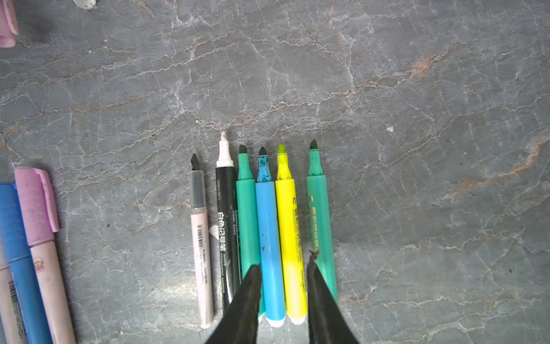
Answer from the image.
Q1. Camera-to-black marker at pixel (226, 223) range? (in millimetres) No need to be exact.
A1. roughly 142 mm

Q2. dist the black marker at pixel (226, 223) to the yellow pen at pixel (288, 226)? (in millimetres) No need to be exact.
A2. roughly 45 mm

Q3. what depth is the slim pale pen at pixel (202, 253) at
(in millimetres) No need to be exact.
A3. roughly 145 mm

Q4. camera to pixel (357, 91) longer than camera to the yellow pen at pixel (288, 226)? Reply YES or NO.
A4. YES

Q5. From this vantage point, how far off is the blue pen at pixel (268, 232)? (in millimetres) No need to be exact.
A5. roughly 141 mm

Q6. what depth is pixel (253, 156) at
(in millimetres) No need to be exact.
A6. roughly 160 mm

